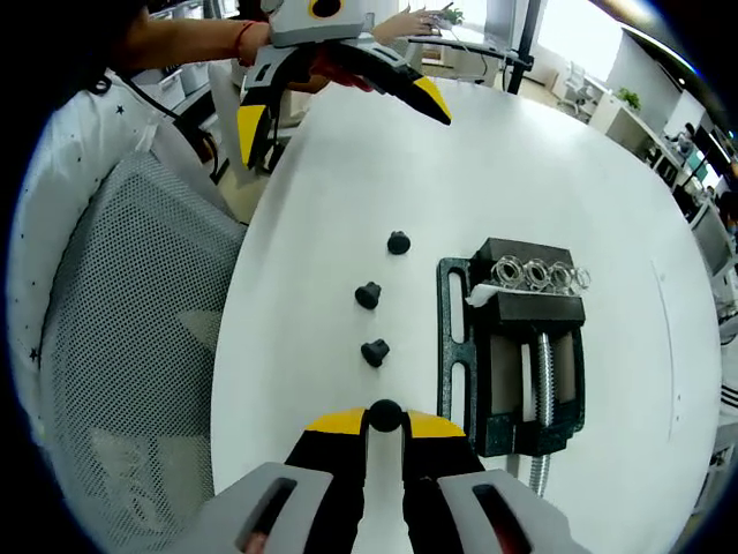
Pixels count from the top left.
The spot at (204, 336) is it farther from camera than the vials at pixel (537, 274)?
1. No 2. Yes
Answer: 2
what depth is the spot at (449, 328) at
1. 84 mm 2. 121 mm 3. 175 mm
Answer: 3
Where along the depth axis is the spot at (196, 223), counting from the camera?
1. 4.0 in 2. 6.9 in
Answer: 2
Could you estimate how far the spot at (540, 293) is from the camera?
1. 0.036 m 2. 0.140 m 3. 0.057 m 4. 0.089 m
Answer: 2
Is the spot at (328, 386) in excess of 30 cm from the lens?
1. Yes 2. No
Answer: 2
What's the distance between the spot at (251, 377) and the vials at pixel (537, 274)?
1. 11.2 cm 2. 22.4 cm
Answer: 2
